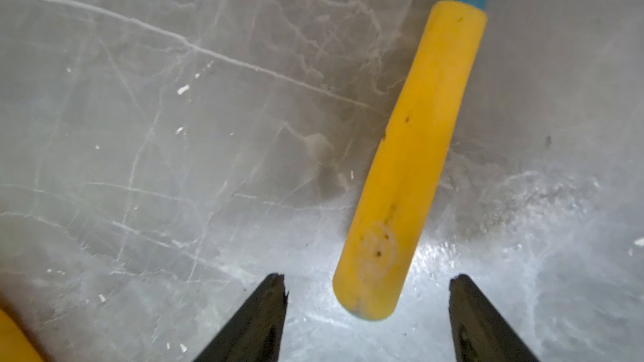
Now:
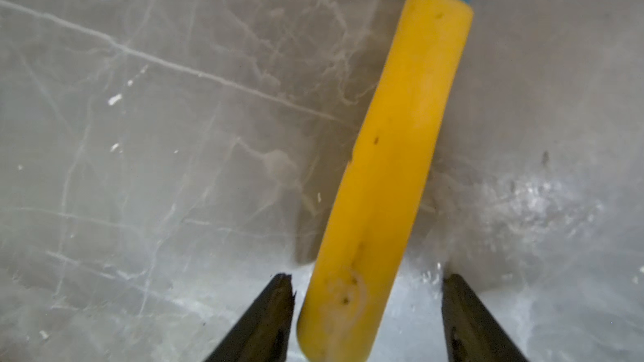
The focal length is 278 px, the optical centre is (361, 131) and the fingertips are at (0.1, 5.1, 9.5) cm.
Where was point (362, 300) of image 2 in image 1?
[392, 254]
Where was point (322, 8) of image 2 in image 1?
[361, 14]
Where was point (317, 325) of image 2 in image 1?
[353, 276]
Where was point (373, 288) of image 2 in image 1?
[401, 244]
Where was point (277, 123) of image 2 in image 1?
[319, 110]
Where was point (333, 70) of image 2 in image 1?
[368, 65]
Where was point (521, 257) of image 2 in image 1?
[528, 229]
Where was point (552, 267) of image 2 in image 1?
[555, 239]
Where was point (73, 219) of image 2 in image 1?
[138, 193]
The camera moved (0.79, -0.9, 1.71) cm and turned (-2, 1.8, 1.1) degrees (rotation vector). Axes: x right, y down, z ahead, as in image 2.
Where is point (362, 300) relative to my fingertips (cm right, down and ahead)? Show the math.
In image 1: (392, 254)
Lens distortion: small
Without the rotation = (392, 254) rotated by (2, -1.8, -1.1) degrees = (385, 242)
Disparity in y = 242 − 300 = -58 px
Pixels from centre = 242 − 131 = 111 px
Depth = (focal length × move down − pixels from centre × move ahead) ÷ disparity = (278 × (-0.9) − 111 × 1.71) ÷ (-58) = (-250.2 − 189.81) ÷ (-58) = -440.01 ÷ (-58) = 7.6 cm
Right of the camera ≈ 0.0 cm
Down from the camera ≈ 4.3 cm
From the fingertips = (right, down, depth) − fingertips = (0.0, 4.3, 7.6) − (0.1, 5.1, 9.5) = (-0.1, -0.8, -1.9) cm
Between the fingers? maybe
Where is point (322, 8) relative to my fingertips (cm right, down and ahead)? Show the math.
In image 1: (361, 14)
Lens distortion: small
Without the rotation = (361, 14) rotated by (2, -1.8, -1.1) degrees = (350, 2)
Disparity in x = 350 − 322 = 28 px
Pixels from centre = 350 − 361 = -11 px
Depth = (focal length × move right − pixels from centre × move ahead) ÷ disparity = (278 × 0.79 − (-11) × 1.71) ÷ 28 = (219.62 − (-18.81)) ÷ 28 = 238.43 ÷ 28 = 8.5 cm
Right of the camera ≈ -1.2 cm
Down from the camera ≈ -3.5 cm
From the fingertips = (right, down, depth) − fingertips = (-1.2, -3.5, 8.5) − (0.1, 5.1, 9.5) = (-1.3, -8.6, -1.0) cm
Between the fingers? no
